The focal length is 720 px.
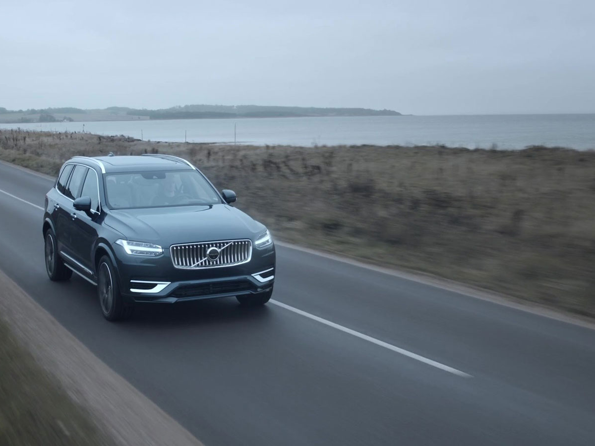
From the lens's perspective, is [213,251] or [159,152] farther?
[159,152]

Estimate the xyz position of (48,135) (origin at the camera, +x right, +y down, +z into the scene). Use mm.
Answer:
(-26086, -9180, 75203)

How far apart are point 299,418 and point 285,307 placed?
3.65 meters

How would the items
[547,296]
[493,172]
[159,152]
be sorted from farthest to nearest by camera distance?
[159,152]
[493,172]
[547,296]

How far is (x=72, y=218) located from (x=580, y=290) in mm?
7053

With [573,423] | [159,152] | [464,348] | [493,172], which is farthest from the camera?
[159,152]

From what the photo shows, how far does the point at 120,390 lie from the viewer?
5990 mm

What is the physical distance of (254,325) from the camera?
823 centimetres

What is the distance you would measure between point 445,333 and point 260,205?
11840 millimetres

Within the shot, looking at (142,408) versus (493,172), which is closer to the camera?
(142,408)

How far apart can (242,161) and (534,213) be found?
17047 mm

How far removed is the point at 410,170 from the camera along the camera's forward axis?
27.2 metres

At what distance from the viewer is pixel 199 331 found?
7.95 m

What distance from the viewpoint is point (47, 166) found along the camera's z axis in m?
32.7

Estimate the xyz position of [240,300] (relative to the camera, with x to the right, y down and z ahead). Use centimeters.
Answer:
(-72, 96, 896)

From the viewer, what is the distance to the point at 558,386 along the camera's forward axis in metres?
6.31

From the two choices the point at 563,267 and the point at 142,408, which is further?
the point at 563,267

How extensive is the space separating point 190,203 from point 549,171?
1847 cm

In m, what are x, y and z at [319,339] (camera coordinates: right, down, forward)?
(0.24, 1.25, 7.69)

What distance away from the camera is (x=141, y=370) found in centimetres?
661

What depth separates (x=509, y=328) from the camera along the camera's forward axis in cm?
821

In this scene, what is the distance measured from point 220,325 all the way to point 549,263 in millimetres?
5956

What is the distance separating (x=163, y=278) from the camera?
7783 mm
